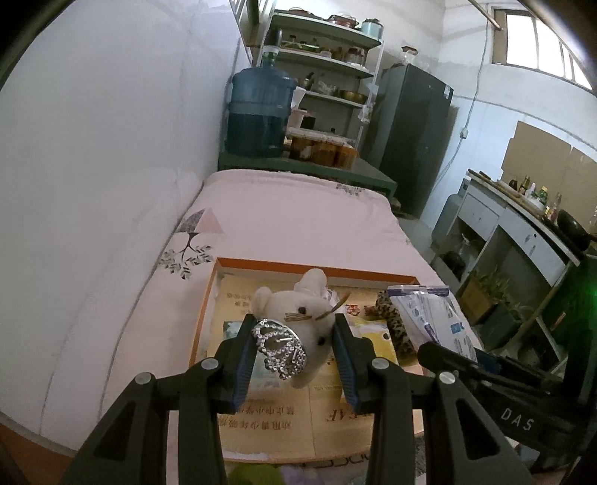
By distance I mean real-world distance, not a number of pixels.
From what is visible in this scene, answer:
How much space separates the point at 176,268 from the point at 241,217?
0.588ft

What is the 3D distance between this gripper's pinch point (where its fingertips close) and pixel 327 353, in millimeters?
27

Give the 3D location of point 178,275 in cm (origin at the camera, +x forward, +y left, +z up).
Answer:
(28.0, 15.7, -2.0)

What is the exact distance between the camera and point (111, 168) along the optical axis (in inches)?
6.43

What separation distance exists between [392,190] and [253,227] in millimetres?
822

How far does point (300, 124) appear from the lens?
1208mm

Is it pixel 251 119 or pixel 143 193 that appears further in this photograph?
pixel 251 119

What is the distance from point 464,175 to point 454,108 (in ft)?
2.41

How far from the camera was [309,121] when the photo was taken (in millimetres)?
1689

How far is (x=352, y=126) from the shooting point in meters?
1.85

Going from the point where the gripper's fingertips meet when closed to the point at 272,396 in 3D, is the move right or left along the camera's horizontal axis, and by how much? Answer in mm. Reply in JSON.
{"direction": "left", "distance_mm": 19}

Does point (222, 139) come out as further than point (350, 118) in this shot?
No

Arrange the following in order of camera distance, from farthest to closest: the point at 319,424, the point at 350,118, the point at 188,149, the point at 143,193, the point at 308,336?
the point at 350,118, the point at 188,149, the point at 143,193, the point at 319,424, the point at 308,336

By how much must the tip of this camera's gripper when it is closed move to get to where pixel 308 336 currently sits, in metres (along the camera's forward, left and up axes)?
(-0.027, -0.006, -0.001)

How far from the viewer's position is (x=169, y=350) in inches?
7.81

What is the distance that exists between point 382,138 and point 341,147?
3.767 feet

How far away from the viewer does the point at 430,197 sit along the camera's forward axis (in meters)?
2.02

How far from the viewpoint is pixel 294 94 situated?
102.0cm

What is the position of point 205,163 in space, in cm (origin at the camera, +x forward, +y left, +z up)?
(59.1, 26.6, 28.6)

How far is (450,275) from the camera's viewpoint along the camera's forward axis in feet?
4.11

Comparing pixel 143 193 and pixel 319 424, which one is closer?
pixel 319 424

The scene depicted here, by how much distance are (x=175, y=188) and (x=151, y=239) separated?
133mm

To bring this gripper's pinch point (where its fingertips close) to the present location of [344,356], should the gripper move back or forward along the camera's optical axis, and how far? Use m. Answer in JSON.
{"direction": "back", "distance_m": 0.046}

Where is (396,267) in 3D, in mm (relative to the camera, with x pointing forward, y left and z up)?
(398, -186, -12)

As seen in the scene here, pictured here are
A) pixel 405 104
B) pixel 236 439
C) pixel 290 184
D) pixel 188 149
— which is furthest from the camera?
pixel 405 104

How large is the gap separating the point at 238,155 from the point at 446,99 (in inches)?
76.62

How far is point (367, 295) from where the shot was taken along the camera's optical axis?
1.028 ft
